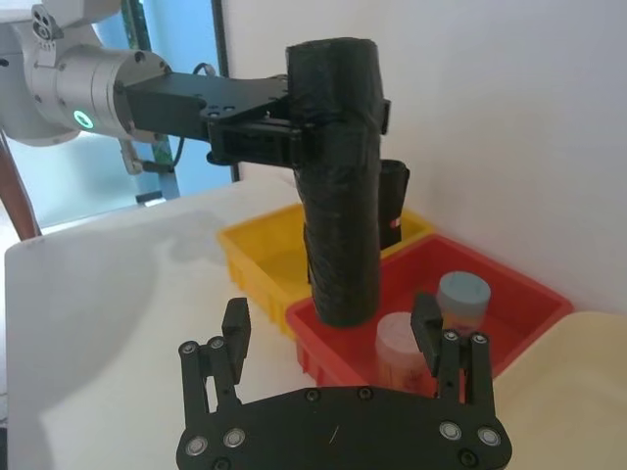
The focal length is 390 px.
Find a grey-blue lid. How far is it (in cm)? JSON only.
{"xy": [464, 293], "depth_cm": 37.8}
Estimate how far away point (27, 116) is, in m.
0.27
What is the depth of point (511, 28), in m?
0.37
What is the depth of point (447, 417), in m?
0.10
